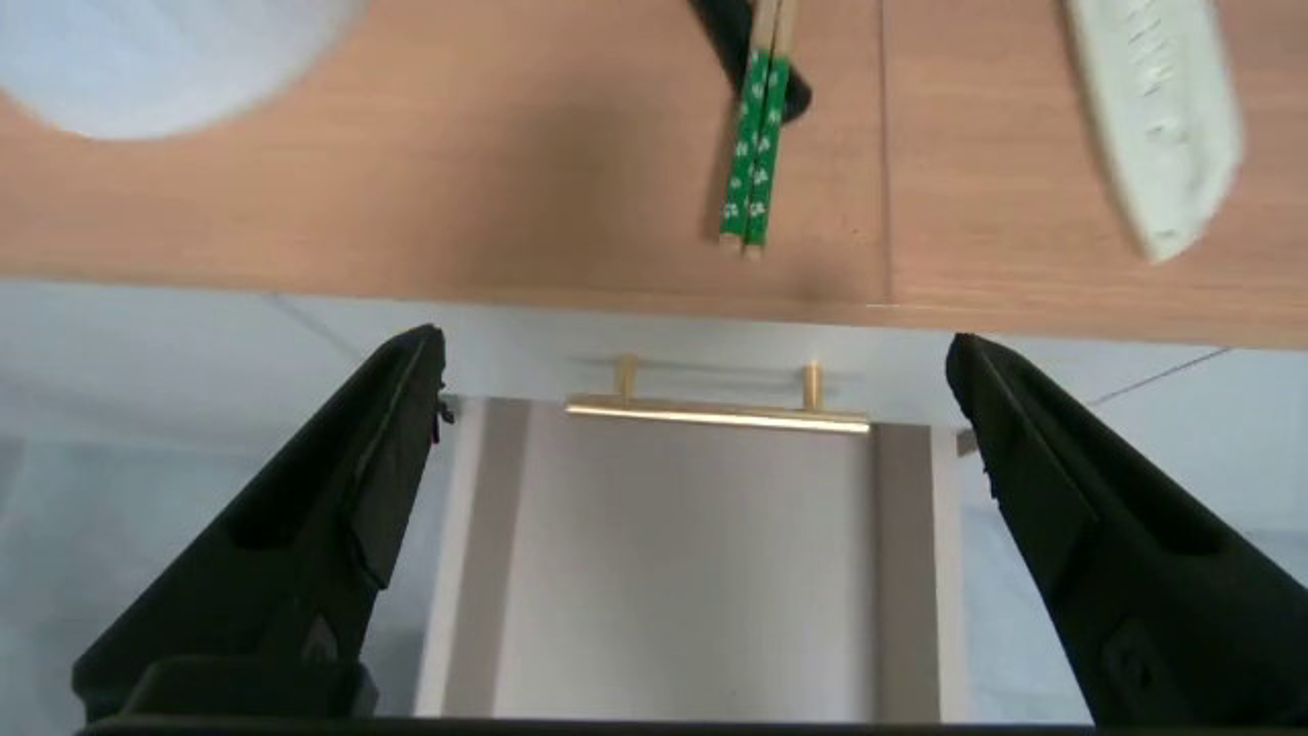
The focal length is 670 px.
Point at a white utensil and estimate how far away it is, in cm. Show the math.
Pixel: (1157, 125)
Edge pixels: (1096, 135), (1237, 100)
Size in the image = sqrt((1237 - 1096)^2 + (135 - 100)^2) = 145 px
Real size ≈ 4.8 cm
Depth = focal length * real size / size in the image = 670 * 4.8 / 145 = 22.2 cm
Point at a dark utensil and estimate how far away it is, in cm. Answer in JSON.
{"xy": [740, 58], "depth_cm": 25.3}
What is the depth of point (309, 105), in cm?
26.4
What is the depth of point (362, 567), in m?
0.090
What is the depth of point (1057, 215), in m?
0.240
